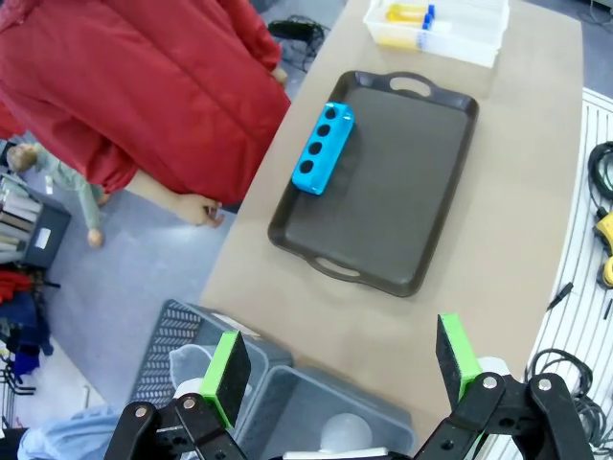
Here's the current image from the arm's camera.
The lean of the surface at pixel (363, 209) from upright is 89 degrees.
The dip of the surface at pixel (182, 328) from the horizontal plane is 89 degrees.
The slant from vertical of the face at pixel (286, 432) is 88 degrees.
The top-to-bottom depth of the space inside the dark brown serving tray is 2.5 cm.
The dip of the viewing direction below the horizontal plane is 66 degrees.
